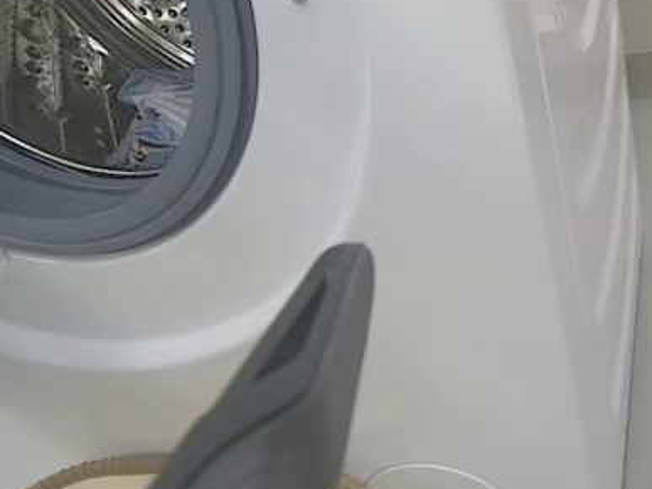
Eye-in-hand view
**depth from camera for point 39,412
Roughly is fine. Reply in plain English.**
From the viewpoint of this photo, point 39,412 is 0.65 m away.

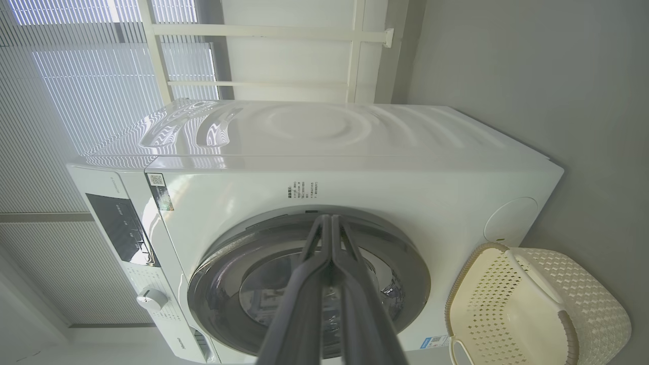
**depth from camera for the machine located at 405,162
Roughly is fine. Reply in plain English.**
From the viewpoint of this photo, the machine located at 405,162 is 0.42 m away.

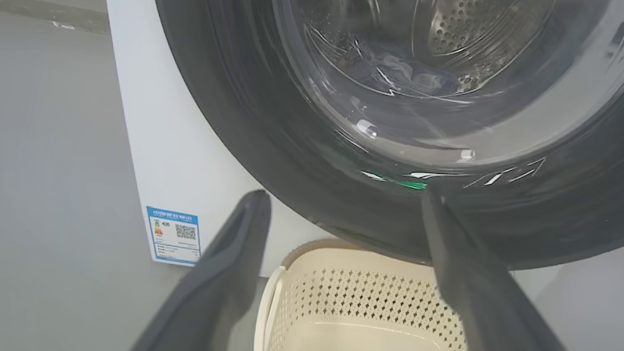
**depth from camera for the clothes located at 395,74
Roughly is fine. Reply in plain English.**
From the viewpoint of this photo, the clothes located at 395,74 is 0.40 m away.

